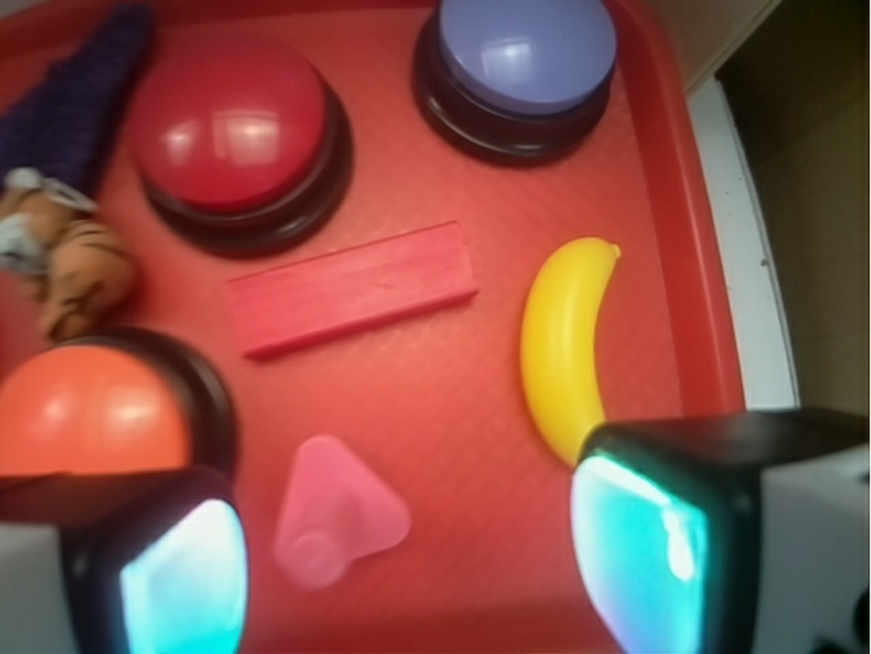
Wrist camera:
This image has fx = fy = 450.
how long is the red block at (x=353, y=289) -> 9.1 cm
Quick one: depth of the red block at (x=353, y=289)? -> 16.7 cm
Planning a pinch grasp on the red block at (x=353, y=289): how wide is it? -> 3.1 cm
